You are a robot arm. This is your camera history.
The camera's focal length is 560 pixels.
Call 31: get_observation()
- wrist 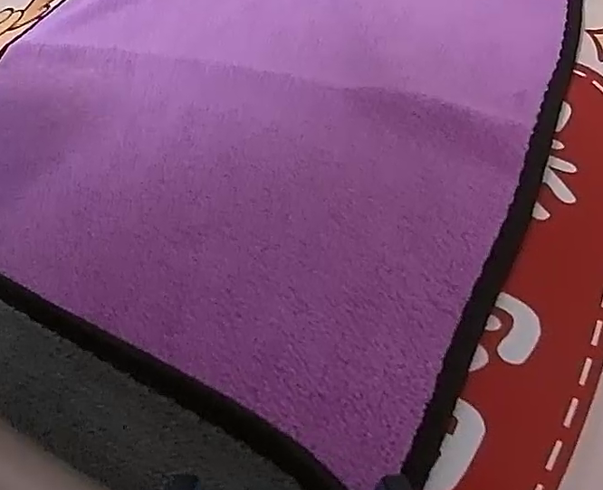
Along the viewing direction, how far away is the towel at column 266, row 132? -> About 204 millimeters
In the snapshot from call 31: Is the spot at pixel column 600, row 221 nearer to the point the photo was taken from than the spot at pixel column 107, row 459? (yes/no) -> No
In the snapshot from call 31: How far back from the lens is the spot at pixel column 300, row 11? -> About 248 millimeters
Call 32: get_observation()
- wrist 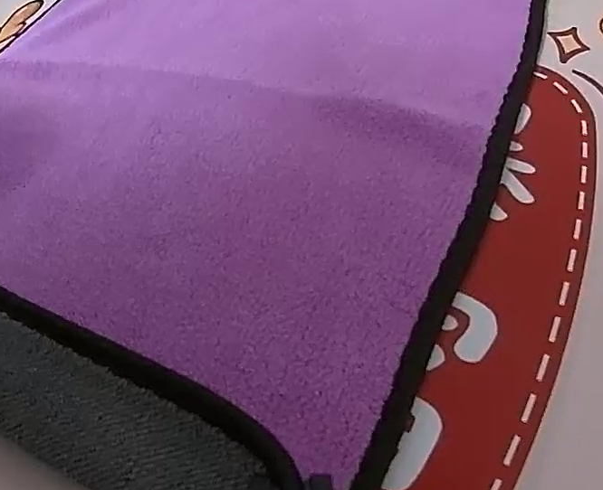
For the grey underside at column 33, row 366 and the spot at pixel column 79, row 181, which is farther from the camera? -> The spot at pixel column 79, row 181
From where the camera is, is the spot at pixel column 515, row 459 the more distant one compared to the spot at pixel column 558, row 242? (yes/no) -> No
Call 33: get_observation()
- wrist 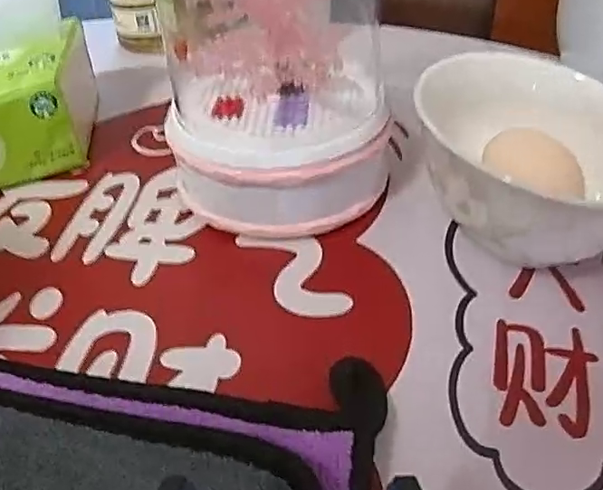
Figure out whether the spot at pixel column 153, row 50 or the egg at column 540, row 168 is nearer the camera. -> The egg at column 540, row 168
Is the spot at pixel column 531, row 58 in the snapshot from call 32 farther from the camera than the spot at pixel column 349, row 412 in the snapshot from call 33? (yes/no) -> Yes
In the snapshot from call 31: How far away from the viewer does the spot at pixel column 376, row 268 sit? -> About 165 millimeters
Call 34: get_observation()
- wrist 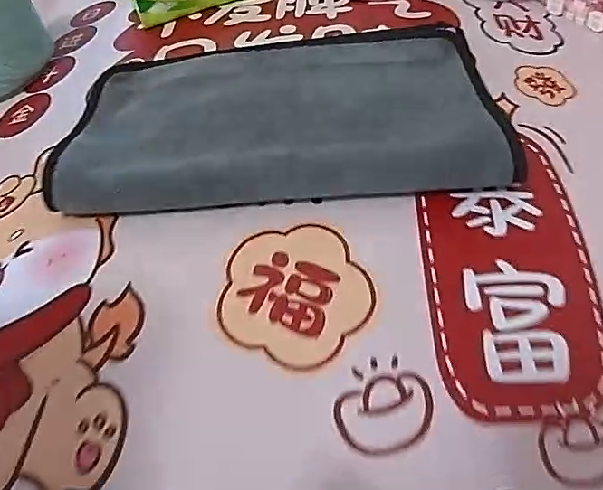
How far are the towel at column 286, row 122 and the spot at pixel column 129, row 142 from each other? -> About 107 millimeters
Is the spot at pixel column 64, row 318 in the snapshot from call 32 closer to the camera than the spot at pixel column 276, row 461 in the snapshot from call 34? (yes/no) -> Yes
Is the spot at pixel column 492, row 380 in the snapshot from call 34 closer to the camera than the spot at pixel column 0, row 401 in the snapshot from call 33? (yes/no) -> No
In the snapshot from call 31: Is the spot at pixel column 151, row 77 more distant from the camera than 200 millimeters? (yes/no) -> Yes
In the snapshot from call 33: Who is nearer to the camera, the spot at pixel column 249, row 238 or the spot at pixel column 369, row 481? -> The spot at pixel column 369, row 481
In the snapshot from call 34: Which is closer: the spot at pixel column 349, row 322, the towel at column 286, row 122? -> The spot at pixel column 349, row 322
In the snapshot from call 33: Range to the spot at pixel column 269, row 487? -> About 152 millimeters
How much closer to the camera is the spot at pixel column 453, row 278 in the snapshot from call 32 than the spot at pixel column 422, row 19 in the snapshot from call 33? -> 290 millimeters
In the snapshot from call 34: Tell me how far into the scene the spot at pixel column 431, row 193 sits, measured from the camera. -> About 324 millimeters
